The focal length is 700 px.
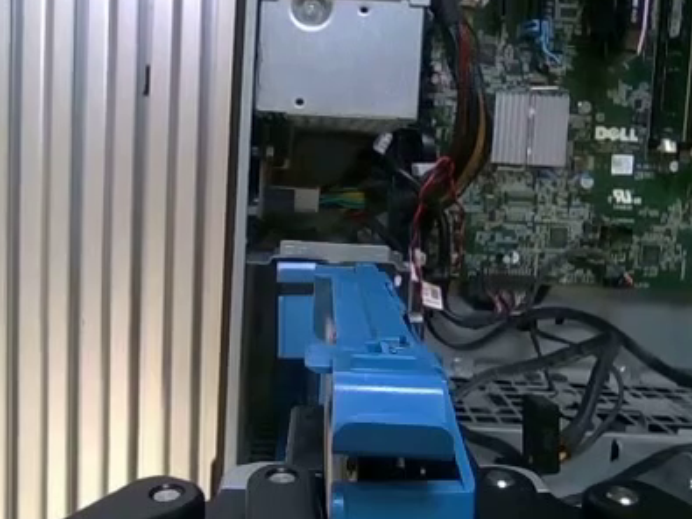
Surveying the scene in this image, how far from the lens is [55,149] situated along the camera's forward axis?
0.433 metres

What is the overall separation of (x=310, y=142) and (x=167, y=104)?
13.4 cm

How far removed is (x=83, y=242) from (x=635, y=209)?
0.347 metres

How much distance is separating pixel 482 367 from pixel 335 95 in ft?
0.781

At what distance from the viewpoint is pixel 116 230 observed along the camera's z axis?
44.0cm

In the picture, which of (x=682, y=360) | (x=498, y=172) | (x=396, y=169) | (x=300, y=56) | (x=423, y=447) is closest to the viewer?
(x=423, y=447)

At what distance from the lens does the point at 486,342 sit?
1.445 feet

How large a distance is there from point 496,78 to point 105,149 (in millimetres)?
247

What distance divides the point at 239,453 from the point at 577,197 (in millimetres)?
259

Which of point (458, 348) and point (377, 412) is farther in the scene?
point (458, 348)

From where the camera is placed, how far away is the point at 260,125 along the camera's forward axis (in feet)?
0.940

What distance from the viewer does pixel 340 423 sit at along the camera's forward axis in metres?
0.114

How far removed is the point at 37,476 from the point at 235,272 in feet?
0.916

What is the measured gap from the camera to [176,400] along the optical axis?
45.4 cm

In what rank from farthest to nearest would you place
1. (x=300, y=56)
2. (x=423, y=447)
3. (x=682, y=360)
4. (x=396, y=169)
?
1. (x=682, y=360)
2. (x=396, y=169)
3. (x=300, y=56)
4. (x=423, y=447)

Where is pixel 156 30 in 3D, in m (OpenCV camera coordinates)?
(-0.119, -0.144, 0.425)

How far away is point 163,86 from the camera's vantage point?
0.430 meters

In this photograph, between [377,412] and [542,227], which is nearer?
[377,412]

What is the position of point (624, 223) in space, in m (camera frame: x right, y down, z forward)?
(0.170, -0.022, 0.431)

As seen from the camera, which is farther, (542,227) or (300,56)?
(542,227)

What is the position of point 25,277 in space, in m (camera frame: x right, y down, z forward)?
(-0.209, 0.012, 0.442)

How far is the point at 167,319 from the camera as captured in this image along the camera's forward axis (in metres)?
0.448

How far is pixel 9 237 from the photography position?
44.0 cm
